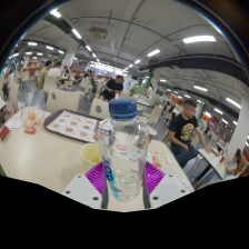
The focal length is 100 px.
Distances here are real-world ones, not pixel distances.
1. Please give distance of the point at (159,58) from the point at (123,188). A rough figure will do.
614 centimeters
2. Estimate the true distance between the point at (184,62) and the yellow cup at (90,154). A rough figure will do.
436 centimeters
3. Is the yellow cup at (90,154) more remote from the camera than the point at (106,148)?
yep
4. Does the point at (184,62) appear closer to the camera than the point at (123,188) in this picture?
nope
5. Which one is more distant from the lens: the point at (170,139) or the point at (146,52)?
the point at (146,52)
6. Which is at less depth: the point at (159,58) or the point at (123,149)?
the point at (123,149)
